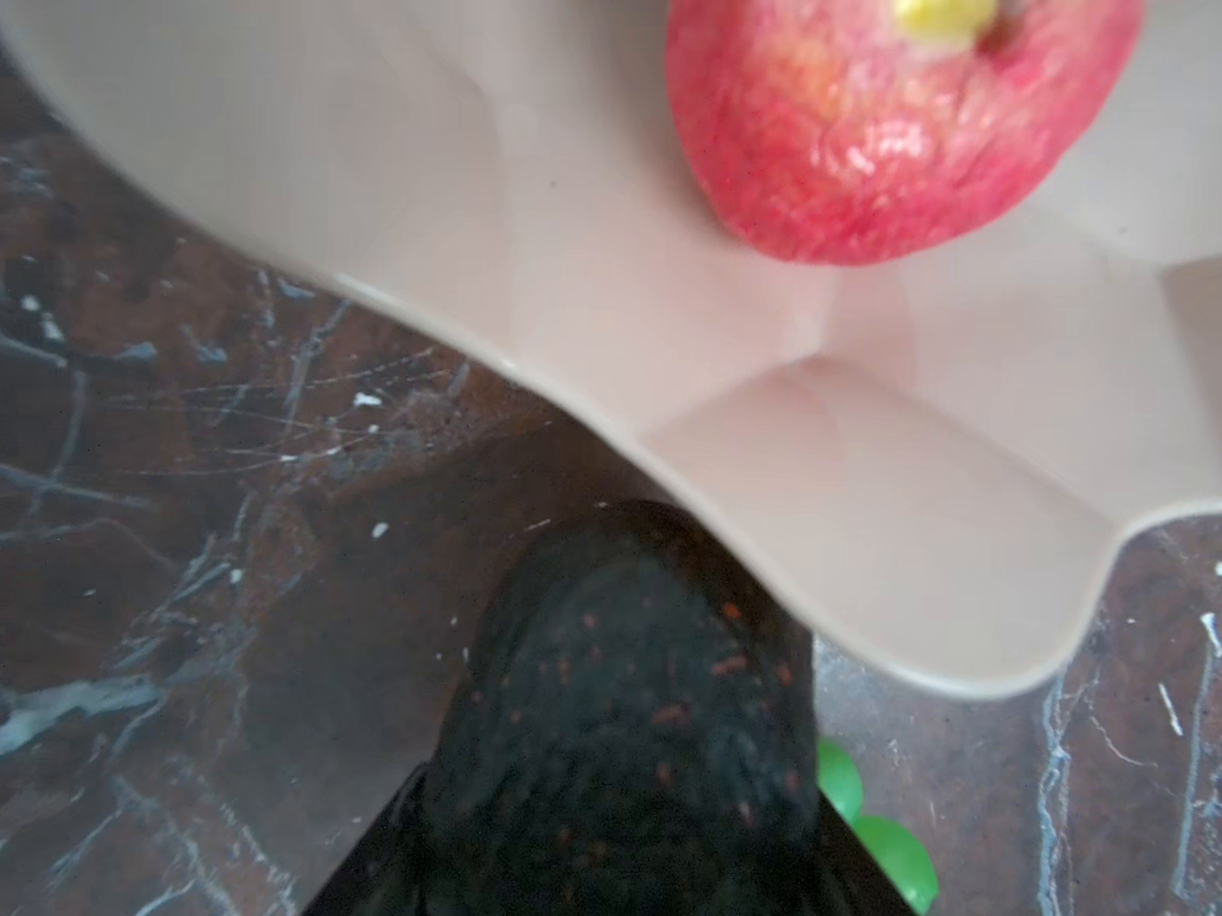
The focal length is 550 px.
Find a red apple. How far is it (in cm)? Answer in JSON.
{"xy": [874, 123], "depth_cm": 6.1}
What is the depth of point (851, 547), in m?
0.06
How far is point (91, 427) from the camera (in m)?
0.11
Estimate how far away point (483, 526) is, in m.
0.12
